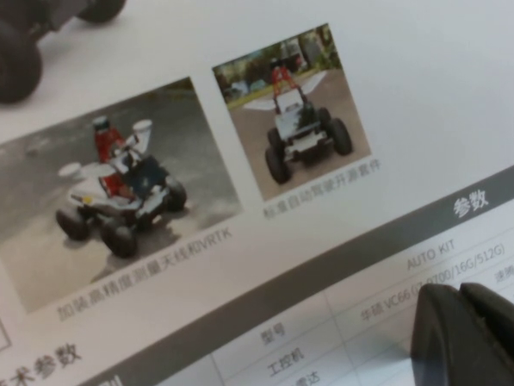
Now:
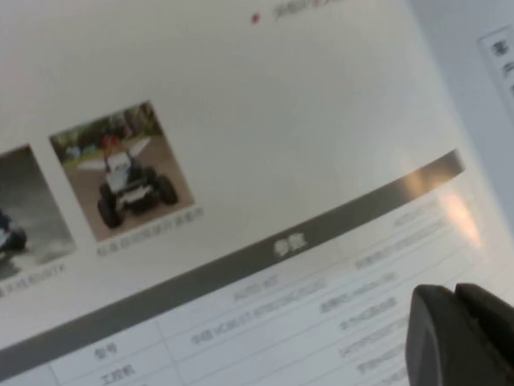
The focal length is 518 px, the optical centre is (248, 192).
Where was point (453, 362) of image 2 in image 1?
on the gripper
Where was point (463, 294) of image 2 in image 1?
on the gripper
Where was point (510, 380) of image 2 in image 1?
on the gripper
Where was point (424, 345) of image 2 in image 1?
on the gripper
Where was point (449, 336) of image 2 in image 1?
on the gripper
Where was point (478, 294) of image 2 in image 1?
on the gripper
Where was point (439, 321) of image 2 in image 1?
on the gripper
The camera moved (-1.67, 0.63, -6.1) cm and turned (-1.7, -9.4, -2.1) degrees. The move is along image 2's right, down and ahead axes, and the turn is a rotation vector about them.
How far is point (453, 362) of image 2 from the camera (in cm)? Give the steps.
Same point in image 1: it moves with the camera, so can't triangulate
Depth by eye ≈ 8.0 cm
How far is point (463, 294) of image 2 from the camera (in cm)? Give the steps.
Same point in image 1: it moves with the camera, so can't triangulate
Depth by eye ≈ 10.4 cm
